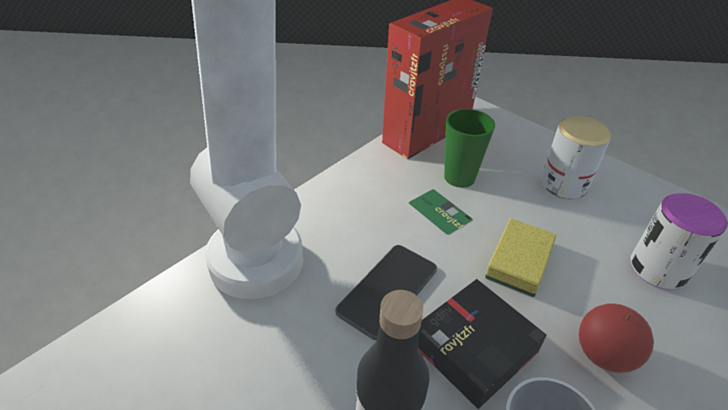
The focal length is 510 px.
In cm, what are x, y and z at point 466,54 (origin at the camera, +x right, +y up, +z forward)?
(16.4, 24.1, 81.4)

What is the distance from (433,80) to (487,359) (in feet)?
1.42

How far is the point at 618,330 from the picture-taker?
542 mm

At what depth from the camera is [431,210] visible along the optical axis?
0.77m

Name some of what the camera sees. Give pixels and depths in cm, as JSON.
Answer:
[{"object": "box", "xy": [478, 342], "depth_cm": 55.9}, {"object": "cup", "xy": [465, 146], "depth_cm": 74.6}, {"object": "bottle", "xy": [395, 359], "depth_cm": 37.6}, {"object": "can", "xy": [574, 156], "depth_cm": 74.0}]

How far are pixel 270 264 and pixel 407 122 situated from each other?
33.0 cm

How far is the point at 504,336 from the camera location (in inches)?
22.26

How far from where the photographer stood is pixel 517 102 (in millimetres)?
2803

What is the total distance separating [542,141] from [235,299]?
0.60m

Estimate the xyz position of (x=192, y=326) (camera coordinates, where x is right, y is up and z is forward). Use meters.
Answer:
(-0.205, -0.145, 0.609)

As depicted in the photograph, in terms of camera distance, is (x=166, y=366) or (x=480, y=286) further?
(x=480, y=286)

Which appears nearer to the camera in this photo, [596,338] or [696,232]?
[596,338]

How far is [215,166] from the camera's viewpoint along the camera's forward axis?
54.1 centimetres

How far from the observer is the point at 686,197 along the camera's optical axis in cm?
63.8

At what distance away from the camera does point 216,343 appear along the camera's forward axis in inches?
23.35

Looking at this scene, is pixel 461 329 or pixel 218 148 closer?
pixel 218 148

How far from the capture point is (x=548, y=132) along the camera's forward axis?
93.0cm

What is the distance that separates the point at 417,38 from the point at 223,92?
0.34 meters
